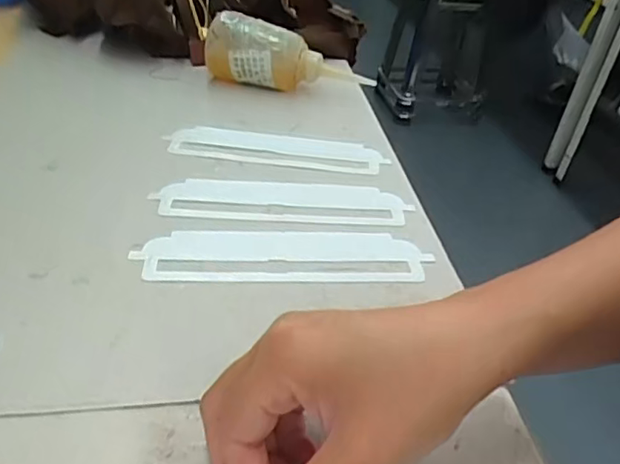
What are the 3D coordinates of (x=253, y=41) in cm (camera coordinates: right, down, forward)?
(-5.6, -18.7, 56.2)

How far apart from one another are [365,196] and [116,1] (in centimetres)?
34.2

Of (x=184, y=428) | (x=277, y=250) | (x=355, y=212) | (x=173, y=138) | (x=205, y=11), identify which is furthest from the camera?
(x=205, y=11)

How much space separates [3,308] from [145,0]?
37.6cm

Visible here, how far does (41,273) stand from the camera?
0.345 m

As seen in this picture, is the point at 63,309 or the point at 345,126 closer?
the point at 63,309

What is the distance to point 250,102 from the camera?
56.8cm

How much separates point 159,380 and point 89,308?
6.8cm

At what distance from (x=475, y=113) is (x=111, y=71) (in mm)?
1767

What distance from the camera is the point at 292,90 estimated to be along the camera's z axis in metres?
0.584

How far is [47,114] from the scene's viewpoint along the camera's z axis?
49.4 centimetres

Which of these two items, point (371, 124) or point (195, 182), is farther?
point (371, 124)

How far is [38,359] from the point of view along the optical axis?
0.964 ft

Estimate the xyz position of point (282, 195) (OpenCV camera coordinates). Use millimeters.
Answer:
(-20, -28, 435)

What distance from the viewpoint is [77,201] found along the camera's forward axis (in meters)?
0.408

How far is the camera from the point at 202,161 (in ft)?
1.539

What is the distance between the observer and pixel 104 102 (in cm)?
51.2

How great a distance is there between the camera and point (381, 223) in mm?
415

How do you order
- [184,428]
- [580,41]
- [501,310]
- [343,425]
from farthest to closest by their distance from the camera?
[580,41] > [184,428] > [501,310] > [343,425]

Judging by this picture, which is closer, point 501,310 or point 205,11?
point 501,310

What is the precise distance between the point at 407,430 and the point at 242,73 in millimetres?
442

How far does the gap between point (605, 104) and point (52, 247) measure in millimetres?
1680

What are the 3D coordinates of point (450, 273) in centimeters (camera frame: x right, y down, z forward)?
(9.0, 2.7, 37.3)
